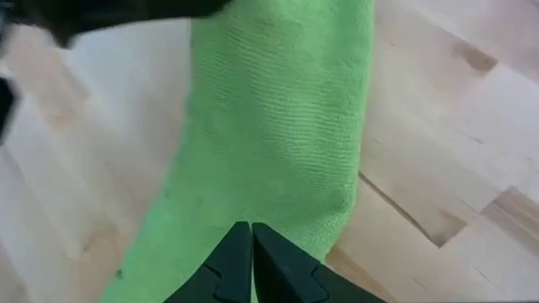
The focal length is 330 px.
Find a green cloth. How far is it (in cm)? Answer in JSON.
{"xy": [265, 166], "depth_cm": 18.0}
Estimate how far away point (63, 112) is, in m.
0.262
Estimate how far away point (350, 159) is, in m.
0.166
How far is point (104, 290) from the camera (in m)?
0.221
